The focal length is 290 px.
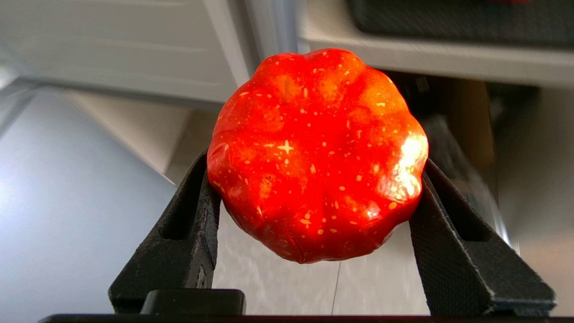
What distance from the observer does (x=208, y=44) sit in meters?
0.33

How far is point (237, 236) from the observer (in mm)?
1117

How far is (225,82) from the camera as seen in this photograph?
0.38 metres

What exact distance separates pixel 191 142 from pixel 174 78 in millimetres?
872

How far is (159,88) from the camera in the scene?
425mm

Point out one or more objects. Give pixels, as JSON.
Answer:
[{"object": "round ribbed orange-red fruit", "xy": [316, 152]}]

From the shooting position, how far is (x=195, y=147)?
1248mm

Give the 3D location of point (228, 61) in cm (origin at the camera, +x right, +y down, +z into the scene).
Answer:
(-7.1, -11.9, 34.1)

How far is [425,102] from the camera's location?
118.4cm

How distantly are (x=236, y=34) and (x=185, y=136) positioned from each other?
97.2 cm

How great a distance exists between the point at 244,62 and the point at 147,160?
780mm

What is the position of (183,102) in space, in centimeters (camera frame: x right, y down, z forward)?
(-16.0, -9.3, 44.1)

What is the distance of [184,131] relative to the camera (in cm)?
119.8

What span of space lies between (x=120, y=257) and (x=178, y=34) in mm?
786

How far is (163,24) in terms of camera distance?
0.31 meters
